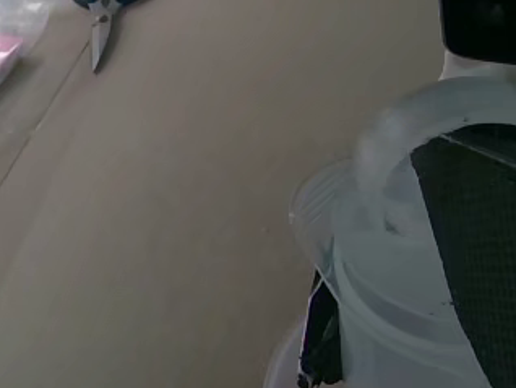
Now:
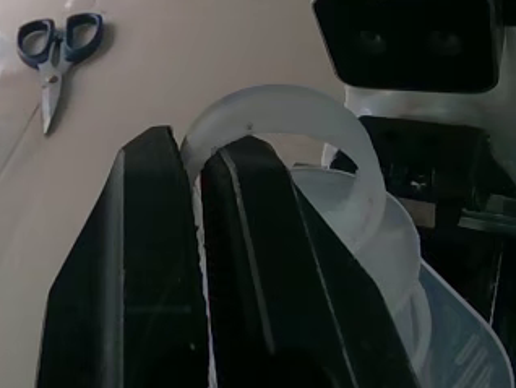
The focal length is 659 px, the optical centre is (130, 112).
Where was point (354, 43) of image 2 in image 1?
moved
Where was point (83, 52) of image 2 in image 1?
out of view
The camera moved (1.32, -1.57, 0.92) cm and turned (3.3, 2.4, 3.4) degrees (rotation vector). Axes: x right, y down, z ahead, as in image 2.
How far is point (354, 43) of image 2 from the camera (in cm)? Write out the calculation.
In image 1: it moved, so can't triangulate
Depth ≈ 16.1 cm
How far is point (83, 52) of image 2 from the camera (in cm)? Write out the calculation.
In image 1: out of view, so can't triangulate
Depth ≈ 52.6 cm
